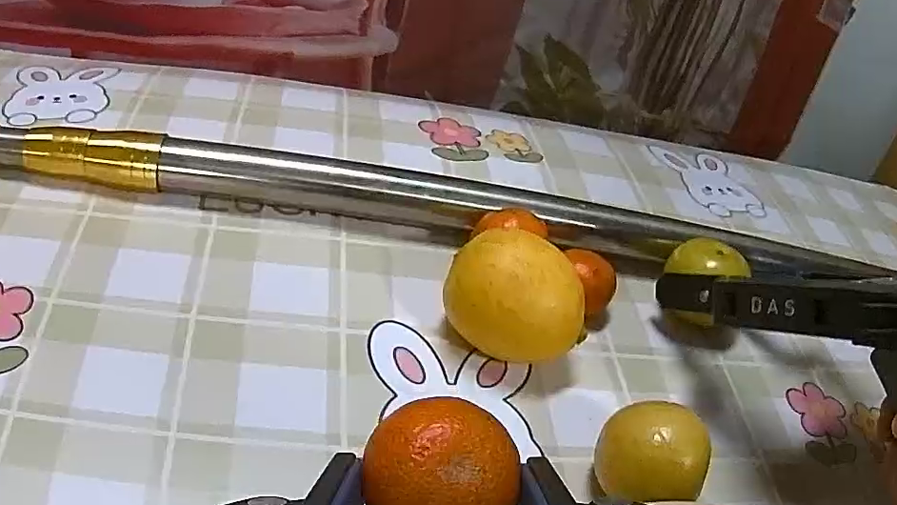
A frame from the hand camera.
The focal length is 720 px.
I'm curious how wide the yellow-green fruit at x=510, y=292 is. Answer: ~0.060m
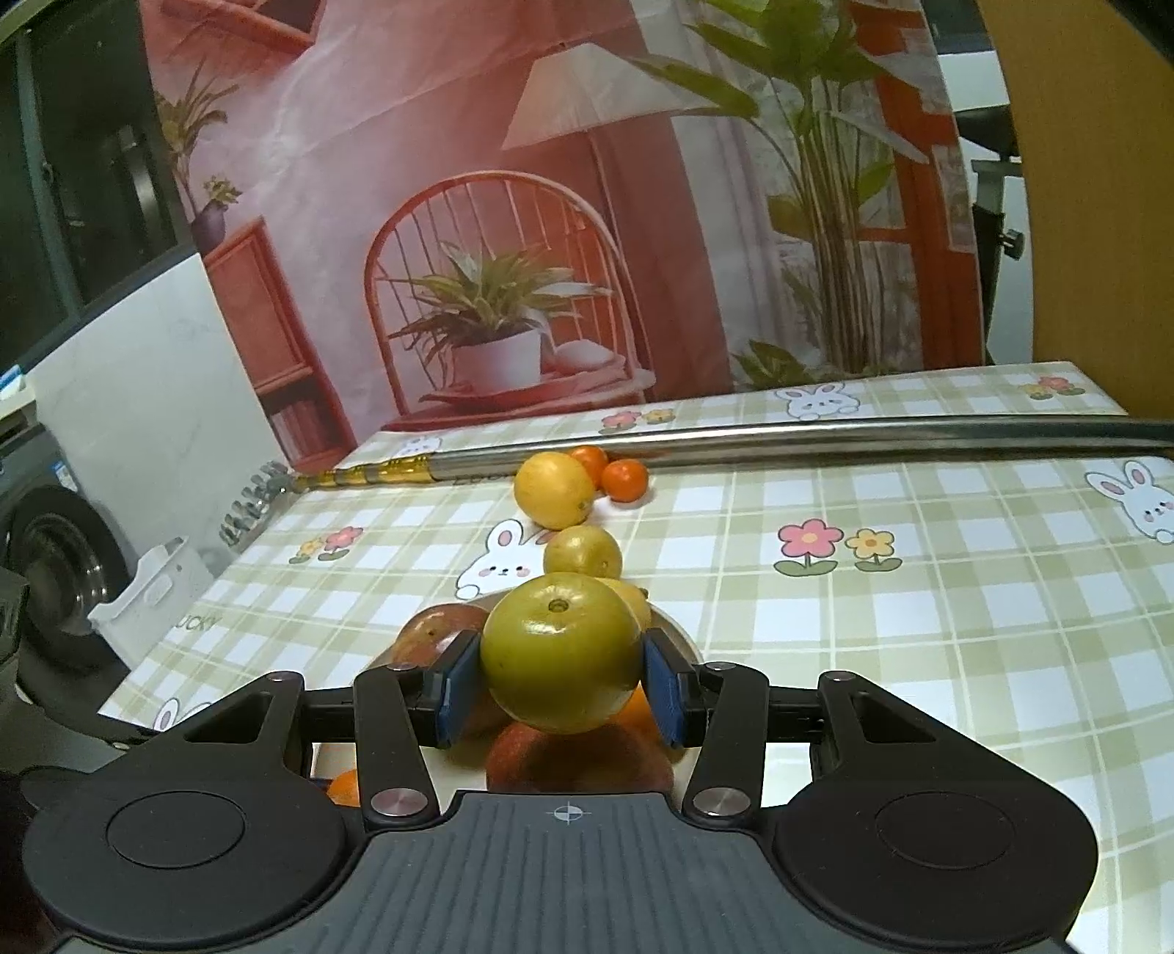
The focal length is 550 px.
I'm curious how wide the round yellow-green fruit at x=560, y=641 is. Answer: ~0.040m
